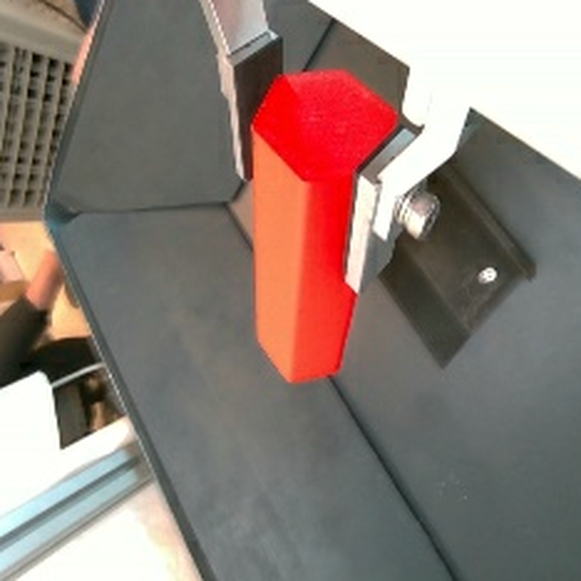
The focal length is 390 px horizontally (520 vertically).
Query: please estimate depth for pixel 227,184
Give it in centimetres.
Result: It's roughly 51.3 cm from the lens.
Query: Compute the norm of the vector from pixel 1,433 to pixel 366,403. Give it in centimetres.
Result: I'd say 39.9 cm.
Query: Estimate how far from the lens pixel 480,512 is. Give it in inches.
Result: 15.7 in from the camera.
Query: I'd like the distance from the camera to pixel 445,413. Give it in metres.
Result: Somewhere near 0.408 m.
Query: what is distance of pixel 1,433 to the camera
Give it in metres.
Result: Somewhere near 0.410 m.
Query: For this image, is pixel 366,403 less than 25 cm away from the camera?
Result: No.
